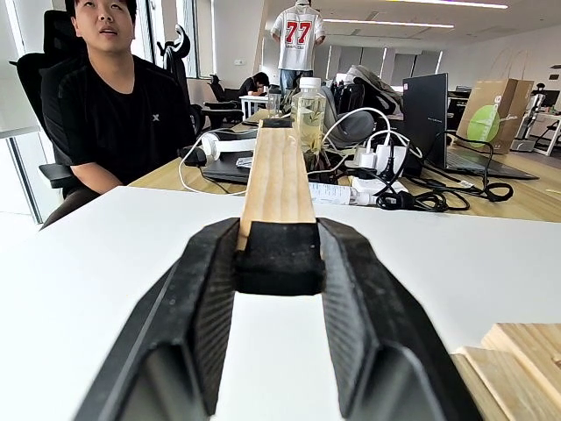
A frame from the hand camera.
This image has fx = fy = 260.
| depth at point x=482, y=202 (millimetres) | 549 |
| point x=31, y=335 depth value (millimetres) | 206 |
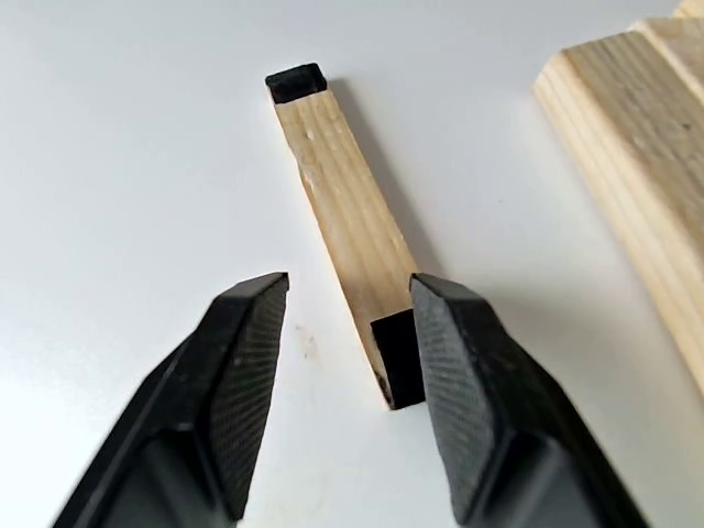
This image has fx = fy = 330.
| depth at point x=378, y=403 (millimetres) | 103 |
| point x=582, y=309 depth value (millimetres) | 114 |
